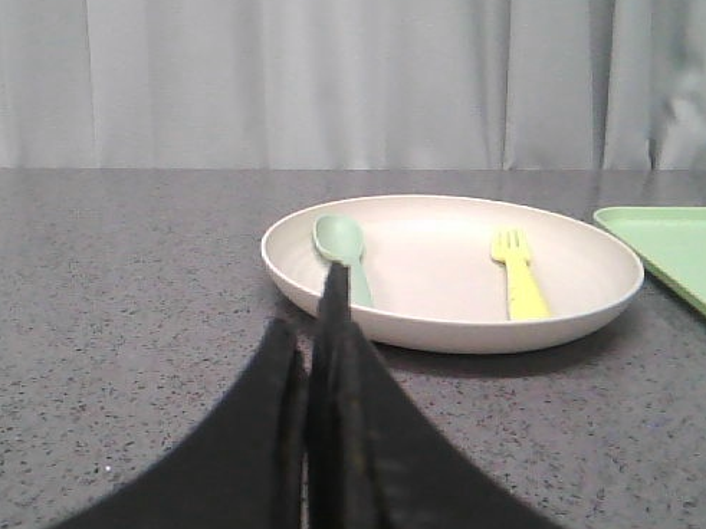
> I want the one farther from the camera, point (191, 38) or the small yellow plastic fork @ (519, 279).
Point (191, 38).
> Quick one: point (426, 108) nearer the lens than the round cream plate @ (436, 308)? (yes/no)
No.
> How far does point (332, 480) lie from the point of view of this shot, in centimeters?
Roughly 9.1 centimeters.
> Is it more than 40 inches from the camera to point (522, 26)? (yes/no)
No.
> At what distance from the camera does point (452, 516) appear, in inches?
Roughly 2.7 inches.
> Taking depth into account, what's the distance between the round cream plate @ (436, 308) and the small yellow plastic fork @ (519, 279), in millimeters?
Roughly 55 millimeters.
